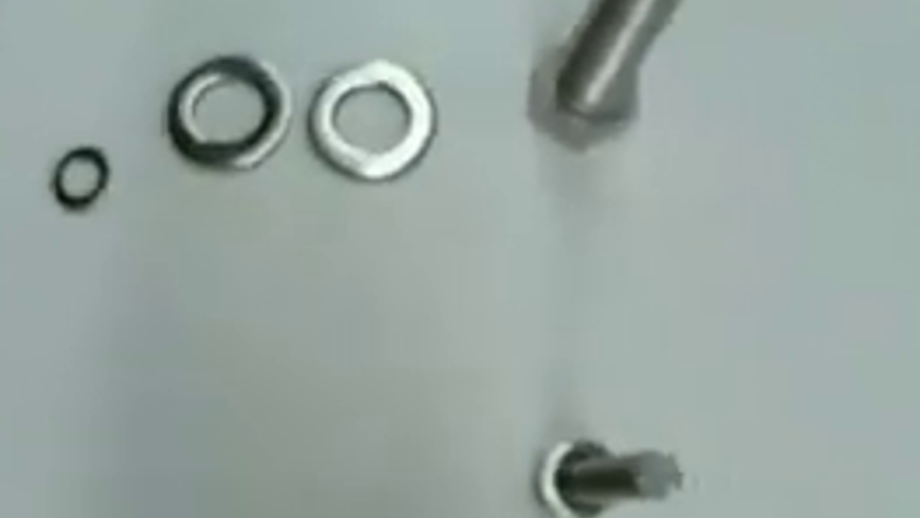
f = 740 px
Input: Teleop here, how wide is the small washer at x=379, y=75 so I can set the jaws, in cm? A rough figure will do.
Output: I'd estimate 3cm.
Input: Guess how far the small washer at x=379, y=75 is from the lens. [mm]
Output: I'd estimate 205mm.
